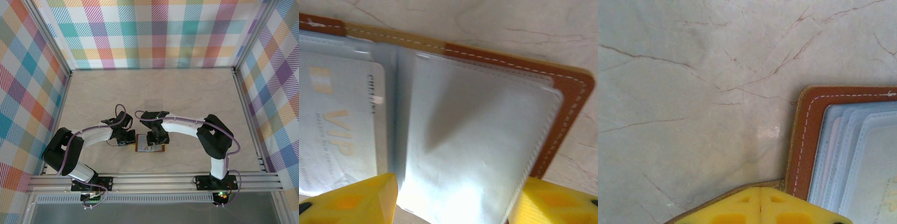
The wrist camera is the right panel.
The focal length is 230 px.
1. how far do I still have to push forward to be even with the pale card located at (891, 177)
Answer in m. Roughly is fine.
Roughly 0.01 m.
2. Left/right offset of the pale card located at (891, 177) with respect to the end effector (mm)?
59 mm to the right.
